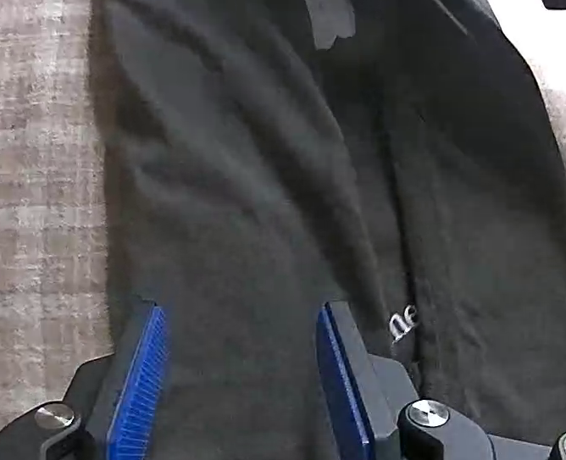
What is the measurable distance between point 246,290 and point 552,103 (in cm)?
23.8

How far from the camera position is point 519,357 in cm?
22.3

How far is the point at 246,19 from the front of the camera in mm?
239

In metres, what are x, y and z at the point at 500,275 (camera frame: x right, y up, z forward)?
(0.104, -0.024, 0.234)

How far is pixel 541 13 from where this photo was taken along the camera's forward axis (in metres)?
0.337

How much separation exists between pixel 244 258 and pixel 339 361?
0.112m

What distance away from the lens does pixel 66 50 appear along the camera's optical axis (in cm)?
22.8

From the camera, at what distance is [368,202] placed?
23.2cm

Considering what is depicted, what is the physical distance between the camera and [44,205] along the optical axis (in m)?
0.203

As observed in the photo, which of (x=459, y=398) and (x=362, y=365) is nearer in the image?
(x=362, y=365)

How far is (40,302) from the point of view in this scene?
19.1 centimetres

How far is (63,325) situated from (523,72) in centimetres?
28.4

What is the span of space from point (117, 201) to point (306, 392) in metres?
0.110

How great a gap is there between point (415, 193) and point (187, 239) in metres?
0.106

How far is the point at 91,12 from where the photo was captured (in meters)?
0.239

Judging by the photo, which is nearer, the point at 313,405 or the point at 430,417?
the point at 430,417

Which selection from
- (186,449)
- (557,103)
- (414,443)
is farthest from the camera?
(557,103)

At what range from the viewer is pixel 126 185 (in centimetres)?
20.7

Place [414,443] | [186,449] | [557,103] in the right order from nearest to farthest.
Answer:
[414,443], [186,449], [557,103]

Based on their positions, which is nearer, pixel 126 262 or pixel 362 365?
pixel 362 365

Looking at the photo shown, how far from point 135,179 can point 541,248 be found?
199 mm

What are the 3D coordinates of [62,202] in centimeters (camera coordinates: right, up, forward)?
(-9.3, 1.1, 20.5)

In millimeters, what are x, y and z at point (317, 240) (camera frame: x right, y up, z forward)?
(14, -4, 217)
